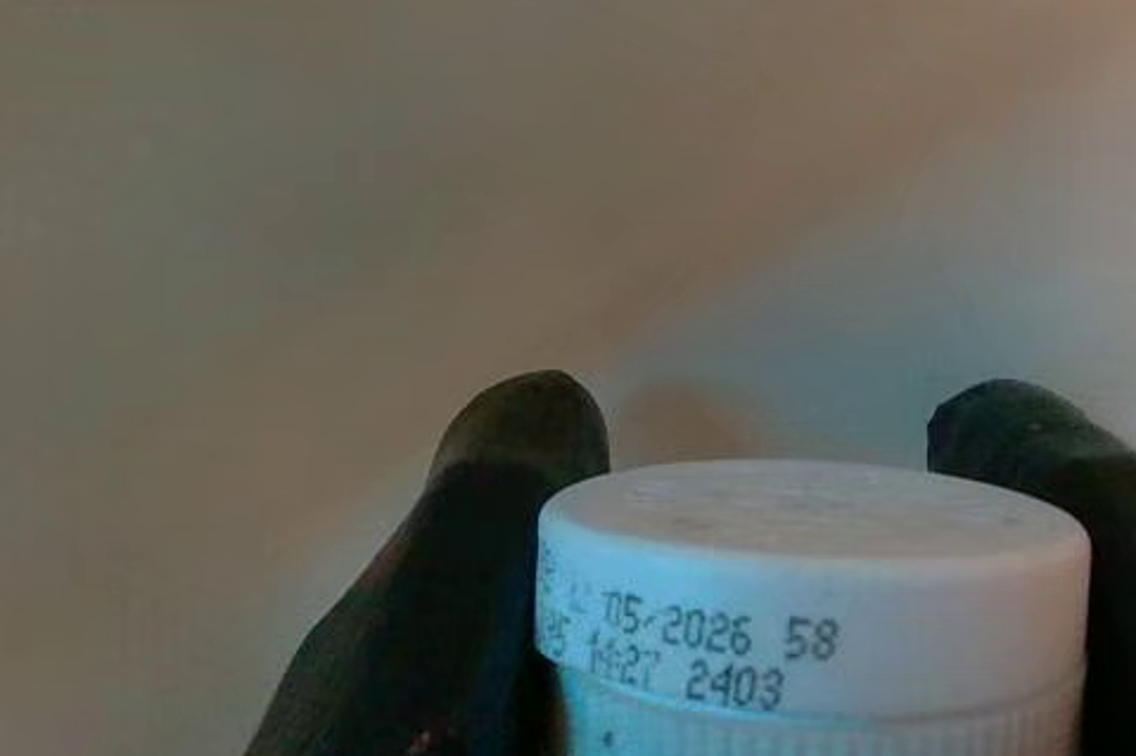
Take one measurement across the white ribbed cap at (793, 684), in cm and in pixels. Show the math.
Actual size ≈ 3.3 cm
Opposite edges: (557, 672), (1081, 699)
Size in the image = √((1081 - 557)² + (699 - 672)²) = 525 px
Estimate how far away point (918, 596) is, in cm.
5.5
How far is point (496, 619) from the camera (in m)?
0.06
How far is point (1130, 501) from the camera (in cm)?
6.9
